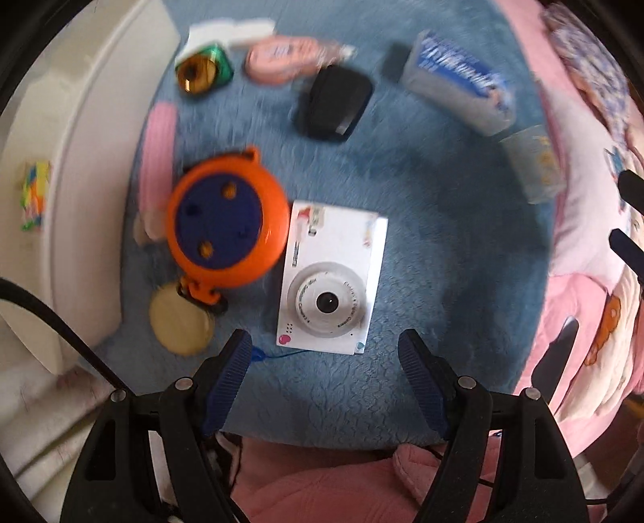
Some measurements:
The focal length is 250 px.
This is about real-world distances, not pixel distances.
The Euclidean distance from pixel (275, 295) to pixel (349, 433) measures 0.14 meters.
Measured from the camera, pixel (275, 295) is 0.17 meters away.
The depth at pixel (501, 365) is 0.18 meters.
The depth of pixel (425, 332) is 0.17 meters.
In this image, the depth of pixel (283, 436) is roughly 0.18 meters.
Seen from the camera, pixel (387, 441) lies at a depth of 0.18 meters.
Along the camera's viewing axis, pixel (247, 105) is 0.15 meters out.
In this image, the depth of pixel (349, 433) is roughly 0.18 meters.
